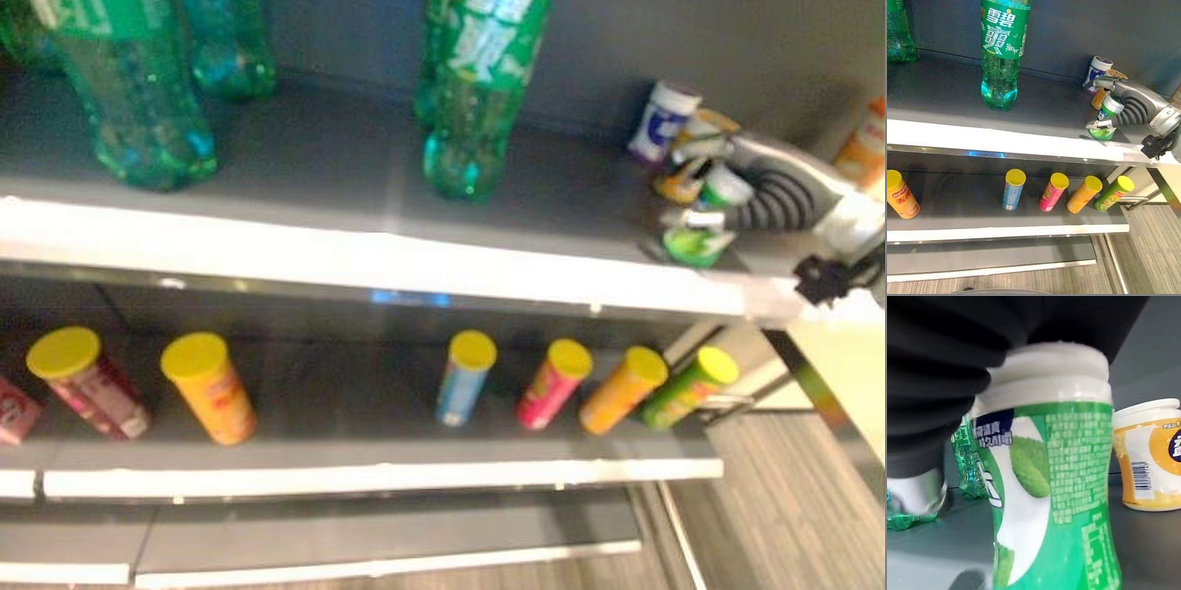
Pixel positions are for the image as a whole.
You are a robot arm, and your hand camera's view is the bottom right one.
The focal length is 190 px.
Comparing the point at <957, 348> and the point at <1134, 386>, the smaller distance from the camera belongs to the point at <957, 348>.
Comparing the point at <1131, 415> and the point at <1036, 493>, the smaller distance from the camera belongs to the point at <1036, 493>.
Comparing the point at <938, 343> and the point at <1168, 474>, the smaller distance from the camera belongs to the point at <938, 343>.
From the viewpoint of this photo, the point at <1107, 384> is 2.4 inches away.
